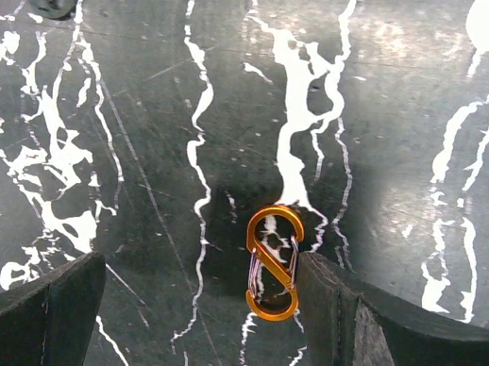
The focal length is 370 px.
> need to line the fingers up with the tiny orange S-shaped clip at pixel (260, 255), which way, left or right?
To reach the tiny orange S-shaped clip at pixel (260, 255), the hand has to go right.
